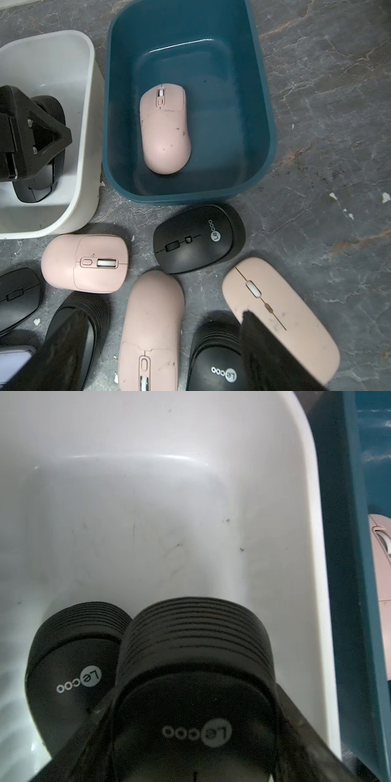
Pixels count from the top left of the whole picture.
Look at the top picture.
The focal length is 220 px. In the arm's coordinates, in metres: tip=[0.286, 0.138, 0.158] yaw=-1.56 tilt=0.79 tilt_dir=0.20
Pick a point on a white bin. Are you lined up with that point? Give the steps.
White bin: at (88, 118)
Spot straight below the gripper: (193, 291)
Gap right in the image ≈ -0.104 m
Gap up in the image ≈ 0.167 m
Image right, in the arm's axes = (cos(yaw), sin(yaw)) = (cos(-1.56), sin(-1.56)) = (0.011, -1.000)
Image up, in the arm's axes = (-sin(yaw), cos(yaw)) = (1.000, 0.011)
Move = gap right * image right + gap up * image up = -0.104 * (0.011, -1.000) + 0.167 * (1.000, 0.011) = (0.166, 0.106) m
Target = tip + move = (0.286, 0.138) + (0.166, 0.106) = (0.452, 0.244) m
Length of the move = sqrt(0.166^2 + 0.106^2) = 0.197 m
Lined up (within 0.02 m)? 0.197 >= 0.02, so no
